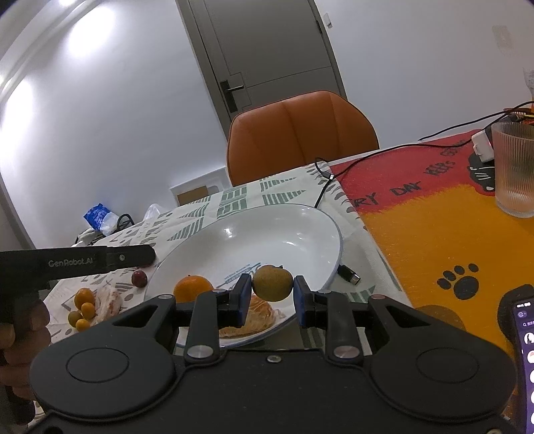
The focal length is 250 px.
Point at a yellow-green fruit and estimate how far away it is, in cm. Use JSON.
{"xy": [271, 282], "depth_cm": 13.3}
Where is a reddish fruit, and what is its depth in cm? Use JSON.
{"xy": [140, 279], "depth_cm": 31.3}
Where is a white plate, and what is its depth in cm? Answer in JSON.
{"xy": [295, 237], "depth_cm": 28.0}
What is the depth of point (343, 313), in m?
0.078
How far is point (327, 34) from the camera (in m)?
1.345
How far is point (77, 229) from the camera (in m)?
1.892
